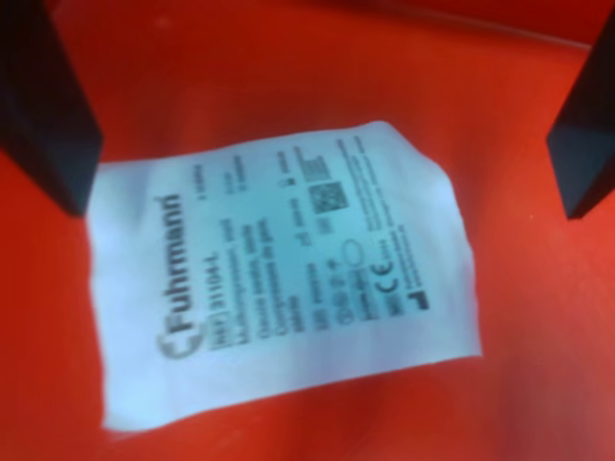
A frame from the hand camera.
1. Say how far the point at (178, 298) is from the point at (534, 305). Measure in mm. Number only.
96
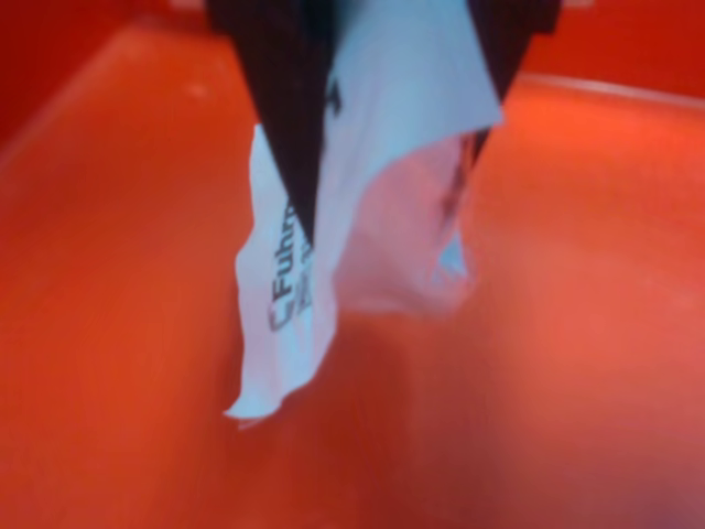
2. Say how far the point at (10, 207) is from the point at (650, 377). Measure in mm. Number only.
170
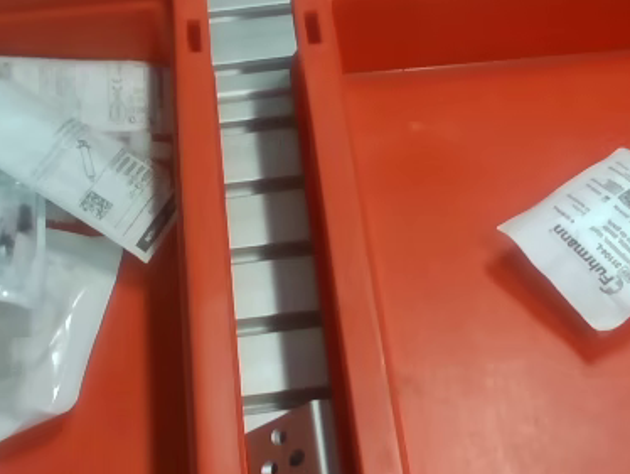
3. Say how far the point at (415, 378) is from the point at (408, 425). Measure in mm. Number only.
23
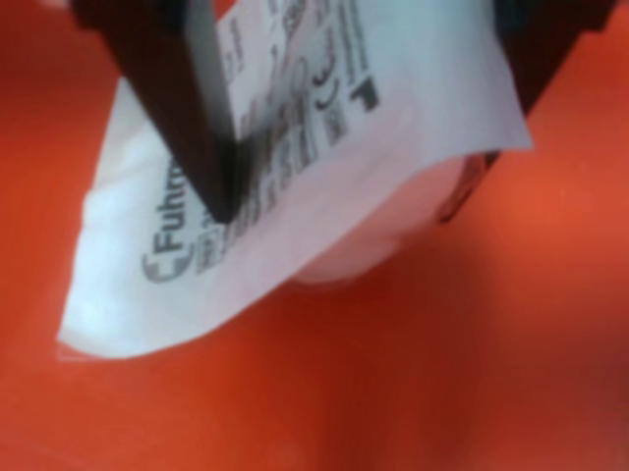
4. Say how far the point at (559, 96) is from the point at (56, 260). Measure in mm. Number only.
125
